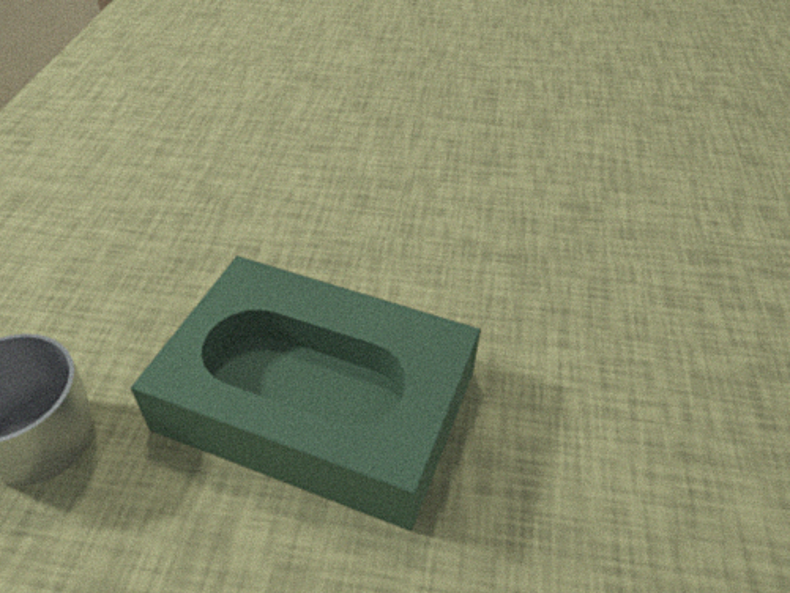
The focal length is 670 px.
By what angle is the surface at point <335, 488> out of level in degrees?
90
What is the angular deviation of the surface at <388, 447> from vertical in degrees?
90
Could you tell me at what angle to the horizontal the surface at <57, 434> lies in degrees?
86
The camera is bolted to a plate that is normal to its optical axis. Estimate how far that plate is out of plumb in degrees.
47
